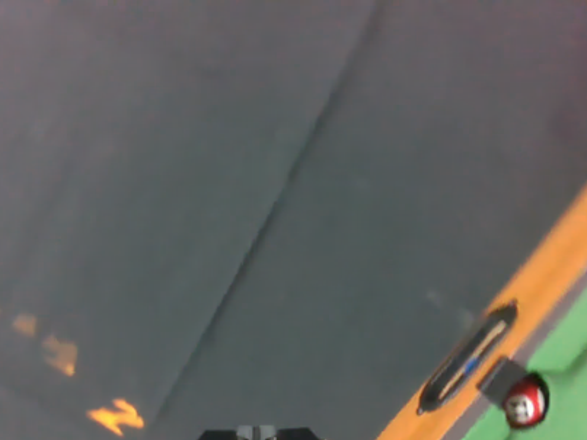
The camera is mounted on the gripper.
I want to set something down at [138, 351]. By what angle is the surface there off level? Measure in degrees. 0
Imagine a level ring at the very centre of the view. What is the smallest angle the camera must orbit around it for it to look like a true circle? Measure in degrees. 7
